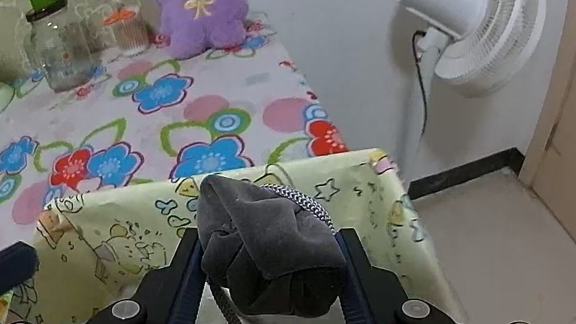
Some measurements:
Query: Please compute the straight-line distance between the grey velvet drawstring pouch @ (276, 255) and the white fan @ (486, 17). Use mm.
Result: 612
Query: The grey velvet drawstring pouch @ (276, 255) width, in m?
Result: 0.040
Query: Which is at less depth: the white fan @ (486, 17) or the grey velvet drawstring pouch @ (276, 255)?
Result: grey velvet drawstring pouch
